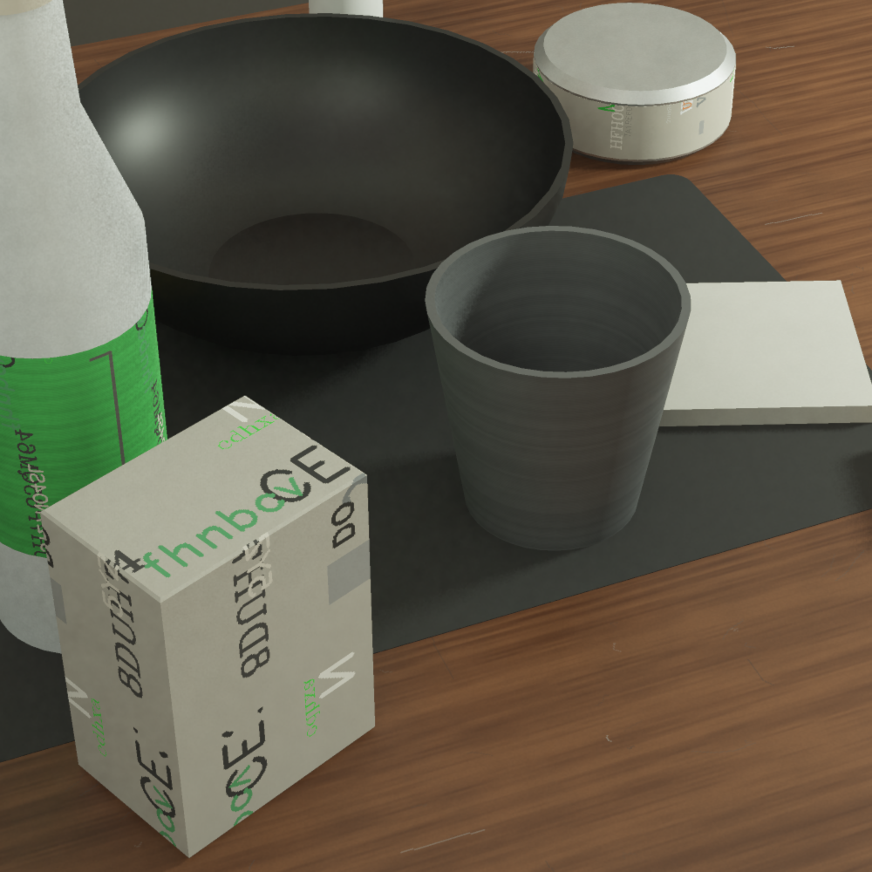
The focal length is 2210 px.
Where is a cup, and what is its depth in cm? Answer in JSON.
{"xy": [555, 425], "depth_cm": 68.4}
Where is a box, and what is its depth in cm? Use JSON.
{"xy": [214, 619], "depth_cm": 58.4}
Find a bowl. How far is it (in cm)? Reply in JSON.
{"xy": [322, 171], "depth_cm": 89.6}
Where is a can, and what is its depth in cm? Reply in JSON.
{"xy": [638, 81], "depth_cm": 90.3}
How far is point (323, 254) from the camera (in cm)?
86.0
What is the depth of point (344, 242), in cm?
86.6
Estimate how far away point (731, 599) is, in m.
0.71
